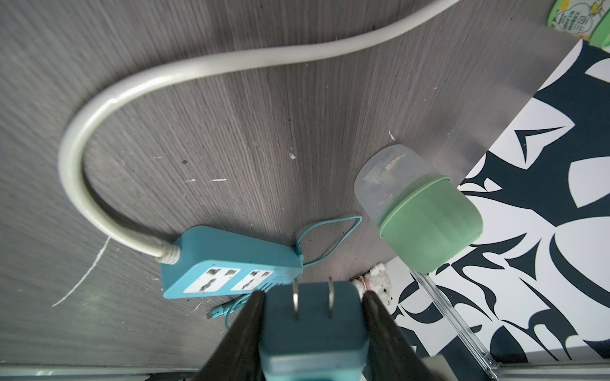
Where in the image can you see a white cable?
(98, 109)

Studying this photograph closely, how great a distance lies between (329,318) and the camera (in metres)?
0.075

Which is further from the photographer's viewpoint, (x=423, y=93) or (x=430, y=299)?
(x=430, y=299)

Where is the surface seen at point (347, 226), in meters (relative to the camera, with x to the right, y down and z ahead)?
(0.059, 0.065, 0.340)

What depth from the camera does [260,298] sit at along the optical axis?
3.20 inches

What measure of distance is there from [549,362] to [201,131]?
3.005 ft

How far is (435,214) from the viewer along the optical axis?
0.183 meters

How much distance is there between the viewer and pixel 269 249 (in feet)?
0.776

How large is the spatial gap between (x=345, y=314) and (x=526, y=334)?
2.712 ft

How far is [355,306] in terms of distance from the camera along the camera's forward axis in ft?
0.255

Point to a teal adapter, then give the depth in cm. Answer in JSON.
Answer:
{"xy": [314, 332], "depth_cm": 7.2}

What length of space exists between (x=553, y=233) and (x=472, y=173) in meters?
0.182

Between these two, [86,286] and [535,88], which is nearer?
[86,286]

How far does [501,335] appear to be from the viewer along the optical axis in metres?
0.646

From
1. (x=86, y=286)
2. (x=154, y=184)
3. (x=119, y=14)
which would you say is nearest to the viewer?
(x=119, y=14)

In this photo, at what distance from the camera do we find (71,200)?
0.348 ft

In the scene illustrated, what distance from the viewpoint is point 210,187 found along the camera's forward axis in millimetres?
151

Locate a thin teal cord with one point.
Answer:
(335, 220)

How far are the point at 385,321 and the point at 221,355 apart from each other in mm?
51

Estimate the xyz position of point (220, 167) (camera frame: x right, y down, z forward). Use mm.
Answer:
(-60, -10, 143)
